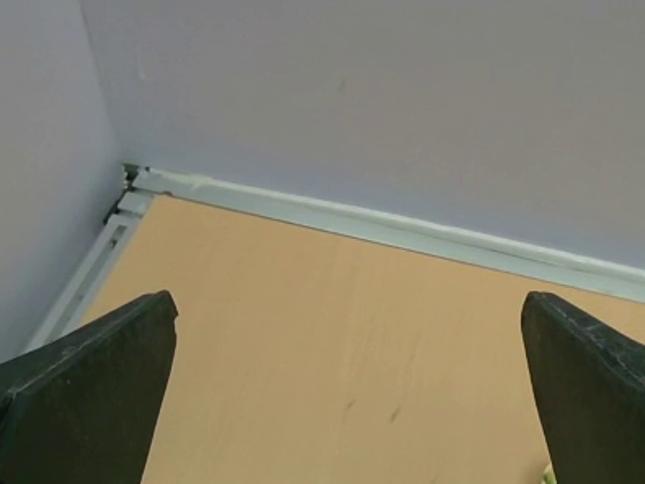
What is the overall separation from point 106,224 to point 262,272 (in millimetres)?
158

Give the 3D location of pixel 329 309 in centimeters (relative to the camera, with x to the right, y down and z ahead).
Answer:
(0.6, 5.5, 52.5)

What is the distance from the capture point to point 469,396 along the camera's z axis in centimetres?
47.8

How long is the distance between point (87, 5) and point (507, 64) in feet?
1.080

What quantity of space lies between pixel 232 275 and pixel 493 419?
0.786 ft

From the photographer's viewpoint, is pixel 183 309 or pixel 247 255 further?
pixel 247 255

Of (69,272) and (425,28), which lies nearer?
(425,28)

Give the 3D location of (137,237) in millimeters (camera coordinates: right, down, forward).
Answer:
(-159, -4, 568)

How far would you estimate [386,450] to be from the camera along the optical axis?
0.449 metres

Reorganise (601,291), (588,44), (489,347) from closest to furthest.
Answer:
(588,44), (489,347), (601,291)

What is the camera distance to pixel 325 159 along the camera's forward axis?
56.7cm

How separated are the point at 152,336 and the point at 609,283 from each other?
510mm

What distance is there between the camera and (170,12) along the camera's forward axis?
49.8 cm

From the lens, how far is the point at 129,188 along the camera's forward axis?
2.063 feet

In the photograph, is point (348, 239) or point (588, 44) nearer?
point (588, 44)

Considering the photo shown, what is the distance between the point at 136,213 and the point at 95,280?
0.263 ft

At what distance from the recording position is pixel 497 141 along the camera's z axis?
19.73 inches

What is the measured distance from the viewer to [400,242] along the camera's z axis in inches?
22.67

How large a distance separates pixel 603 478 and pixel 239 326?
42.8 cm

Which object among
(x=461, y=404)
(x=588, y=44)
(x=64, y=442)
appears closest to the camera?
(x=64, y=442)

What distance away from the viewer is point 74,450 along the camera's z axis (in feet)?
0.345

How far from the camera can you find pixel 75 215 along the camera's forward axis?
0.578 meters

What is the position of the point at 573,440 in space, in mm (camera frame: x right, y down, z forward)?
(47, 37, 115)
